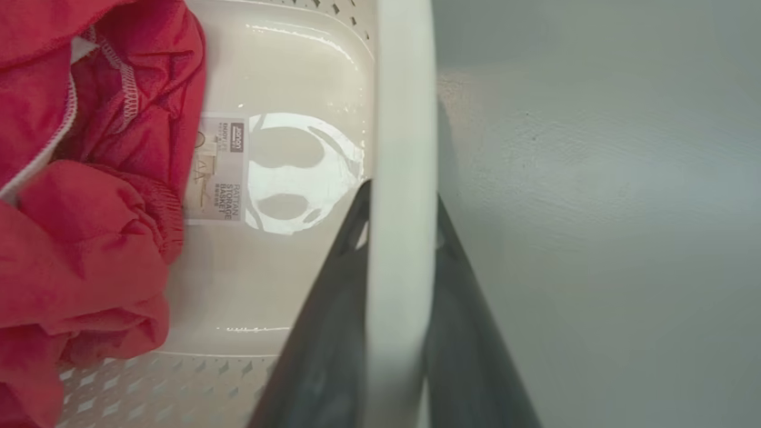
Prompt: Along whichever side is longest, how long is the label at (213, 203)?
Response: roughly 49 mm

